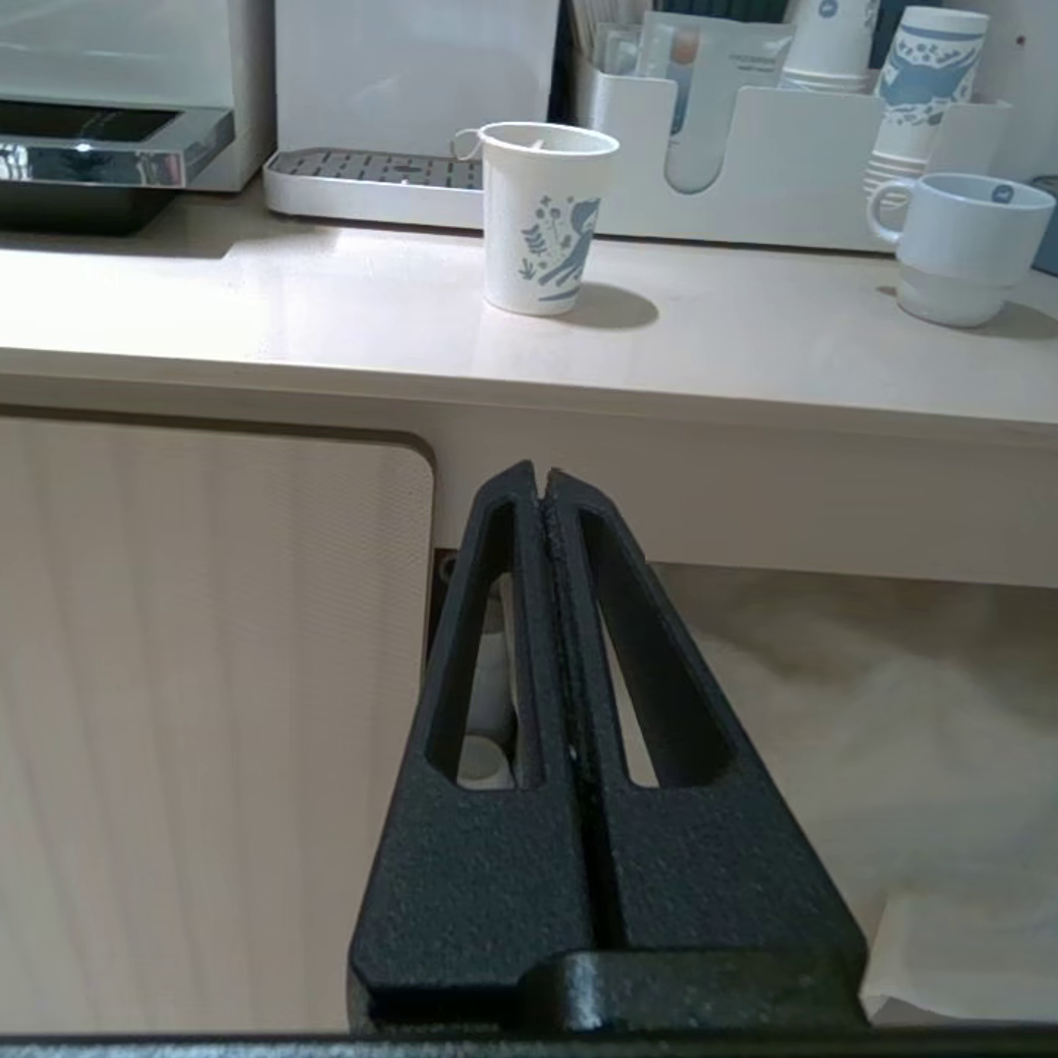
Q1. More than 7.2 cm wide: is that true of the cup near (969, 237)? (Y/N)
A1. Y

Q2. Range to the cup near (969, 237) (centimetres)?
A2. 54.1 cm

